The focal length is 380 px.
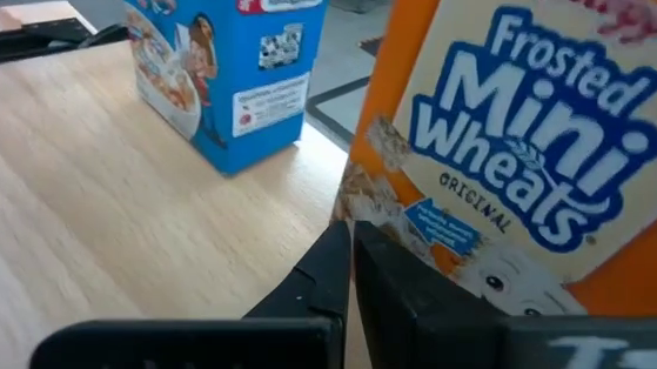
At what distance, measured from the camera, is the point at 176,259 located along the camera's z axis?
12.6 cm

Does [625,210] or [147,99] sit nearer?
[625,210]

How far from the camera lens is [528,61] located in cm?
6.4

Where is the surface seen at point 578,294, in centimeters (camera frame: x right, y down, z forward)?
(4.7, 2.1, 7.2)

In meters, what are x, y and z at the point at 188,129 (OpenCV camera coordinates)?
(-0.057, -0.022, 0.154)

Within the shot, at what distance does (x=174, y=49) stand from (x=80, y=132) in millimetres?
60

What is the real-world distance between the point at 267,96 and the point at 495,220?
90mm

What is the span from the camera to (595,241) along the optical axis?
66 mm

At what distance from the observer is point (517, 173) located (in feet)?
0.24

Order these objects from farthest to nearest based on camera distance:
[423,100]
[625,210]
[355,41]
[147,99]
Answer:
[355,41]
[147,99]
[423,100]
[625,210]

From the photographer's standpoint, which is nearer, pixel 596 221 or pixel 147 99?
pixel 596 221

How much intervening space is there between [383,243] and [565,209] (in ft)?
0.12

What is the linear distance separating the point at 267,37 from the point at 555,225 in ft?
0.32

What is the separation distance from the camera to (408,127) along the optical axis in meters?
0.09

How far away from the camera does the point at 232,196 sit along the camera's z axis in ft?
0.49

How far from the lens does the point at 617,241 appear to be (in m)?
0.06

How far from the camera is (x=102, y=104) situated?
0.17 m

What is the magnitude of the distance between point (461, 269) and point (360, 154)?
3.8 centimetres

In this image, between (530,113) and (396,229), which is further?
(396,229)

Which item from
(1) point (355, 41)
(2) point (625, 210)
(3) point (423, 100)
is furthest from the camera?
(1) point (355, 41)

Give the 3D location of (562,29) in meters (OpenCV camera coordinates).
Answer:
(0.036, -0.024, 0.058)

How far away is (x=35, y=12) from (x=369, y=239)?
2.049 feet

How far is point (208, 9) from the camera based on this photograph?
11.2cm
